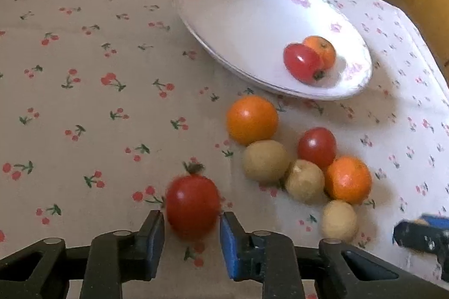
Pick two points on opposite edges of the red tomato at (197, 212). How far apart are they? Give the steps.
True size ≈ 3.3 cm
Endpoints: (174, 178), (210, 232)
Apparent size = sqrt((210 - 174)^2 + (232 - 178)^2) = 65 px
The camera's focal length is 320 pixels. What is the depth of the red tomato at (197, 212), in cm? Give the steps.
Depth = focal length * true size / apparent size = 320 * 3.3 / 65 = 16.2 cm
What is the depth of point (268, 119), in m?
0.20
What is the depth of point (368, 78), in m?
0.24
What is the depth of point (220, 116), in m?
0.23
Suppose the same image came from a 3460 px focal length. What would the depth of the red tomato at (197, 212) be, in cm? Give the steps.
Depth = focal length * true size / apparent size = 3460 * 3.3 / 65 = 175.7 cm
